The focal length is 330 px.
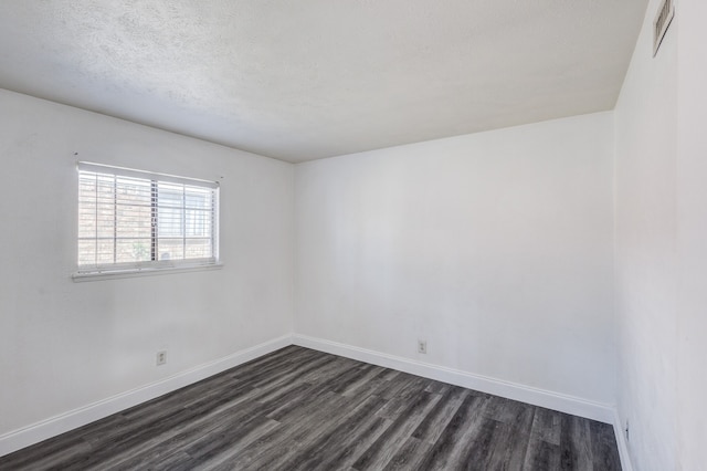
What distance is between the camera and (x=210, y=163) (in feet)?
11.0

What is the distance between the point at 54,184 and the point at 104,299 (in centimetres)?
93

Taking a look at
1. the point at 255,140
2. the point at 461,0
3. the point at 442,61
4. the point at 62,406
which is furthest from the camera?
the point at 255,140

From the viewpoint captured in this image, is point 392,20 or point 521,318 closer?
point 392,20

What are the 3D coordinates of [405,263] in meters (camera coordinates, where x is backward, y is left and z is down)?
(-3.47, -0.56, 0.30)

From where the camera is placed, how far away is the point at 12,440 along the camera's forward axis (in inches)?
84.3

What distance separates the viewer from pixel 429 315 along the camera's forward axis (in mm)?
3320

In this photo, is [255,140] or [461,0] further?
[255,140]

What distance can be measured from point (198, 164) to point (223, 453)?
8.26 ft

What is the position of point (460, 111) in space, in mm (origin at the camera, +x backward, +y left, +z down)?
(-2527, -829, -966)

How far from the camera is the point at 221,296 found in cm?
347

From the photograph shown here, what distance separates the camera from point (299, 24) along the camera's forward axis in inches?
58.9

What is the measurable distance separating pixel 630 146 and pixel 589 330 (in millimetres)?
1450

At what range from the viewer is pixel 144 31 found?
1.52 meters

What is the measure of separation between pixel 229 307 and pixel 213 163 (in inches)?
61.3

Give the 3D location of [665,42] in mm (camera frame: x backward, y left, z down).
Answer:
(-1142, -1096, -677)

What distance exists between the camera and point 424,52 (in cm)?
172

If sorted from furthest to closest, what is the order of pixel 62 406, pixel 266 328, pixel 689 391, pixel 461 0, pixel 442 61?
pixel 266 328 > pixel 62 406 > pixel 442 61 > pixel 461 0 > pixel 689 391

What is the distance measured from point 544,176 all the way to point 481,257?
863 millimetres

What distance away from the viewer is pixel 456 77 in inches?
78.9

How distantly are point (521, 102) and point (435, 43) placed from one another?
3.53 ft

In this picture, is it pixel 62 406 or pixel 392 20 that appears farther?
pixel 62 406

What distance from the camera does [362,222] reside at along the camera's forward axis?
12.5ft
